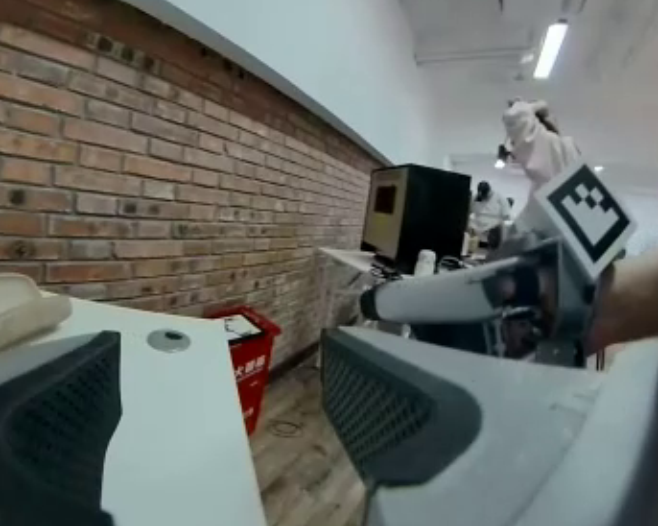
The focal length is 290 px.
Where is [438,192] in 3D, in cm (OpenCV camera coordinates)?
(50.3, -29.6, 133.0)

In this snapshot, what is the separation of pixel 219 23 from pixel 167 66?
198 mm

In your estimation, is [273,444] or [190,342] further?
[273,444]

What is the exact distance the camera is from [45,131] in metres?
0.375

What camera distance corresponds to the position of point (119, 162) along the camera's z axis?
568 mm

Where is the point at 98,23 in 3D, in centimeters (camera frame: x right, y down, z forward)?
(-51.8, -56.9, 38.7)

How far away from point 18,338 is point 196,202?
69.9cm

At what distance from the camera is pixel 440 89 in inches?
155.44

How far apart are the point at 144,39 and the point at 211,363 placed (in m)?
0.814

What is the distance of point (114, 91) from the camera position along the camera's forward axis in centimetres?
49.1

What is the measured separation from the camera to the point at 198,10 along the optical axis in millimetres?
501

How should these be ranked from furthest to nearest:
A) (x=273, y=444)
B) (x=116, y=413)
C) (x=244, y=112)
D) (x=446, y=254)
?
1. (x=446, y=254)
2. (x=273, y=444)
3. (x=244, y=112)
4. (x=116, y=413)

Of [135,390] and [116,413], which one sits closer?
[116,413]

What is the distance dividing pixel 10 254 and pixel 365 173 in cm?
221.3

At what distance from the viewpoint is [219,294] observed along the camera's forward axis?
1.054 metres

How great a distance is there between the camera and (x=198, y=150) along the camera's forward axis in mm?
795

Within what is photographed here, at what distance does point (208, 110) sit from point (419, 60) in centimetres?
324.6

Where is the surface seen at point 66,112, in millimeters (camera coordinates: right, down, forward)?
(-570, -321, 403)

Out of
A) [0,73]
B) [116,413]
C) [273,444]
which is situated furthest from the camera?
[273,444]

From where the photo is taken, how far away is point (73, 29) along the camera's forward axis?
0.341 meters

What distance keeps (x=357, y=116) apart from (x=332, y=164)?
31.5cm

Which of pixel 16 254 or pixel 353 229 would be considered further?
pixel 353 229

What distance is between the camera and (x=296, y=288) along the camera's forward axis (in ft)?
5.252
